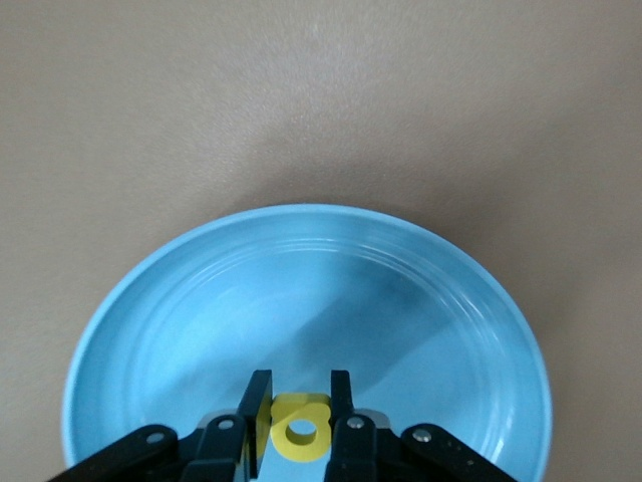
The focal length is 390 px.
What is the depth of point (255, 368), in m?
0.17
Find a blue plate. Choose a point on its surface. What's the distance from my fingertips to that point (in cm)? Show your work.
Where the fingertips would meet: at (299, 392), depth ≈ 16.4 cm
Blue plate: at (302, 291), depth ≈ 16.6 cm
Ahead = object depth − fingertip depth = 16.6 − 16.4 = 0.2 cm
Right of the fingertips ≈ 0.1 cm
Down from the fingertips ≈ -4.2 cm
Total distance = √(ahead² + right² + down²) = √(0.2² + 0.1² + (-4.2)²) = 4.2 cm
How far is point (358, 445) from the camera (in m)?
0.10
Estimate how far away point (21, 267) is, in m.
0.17
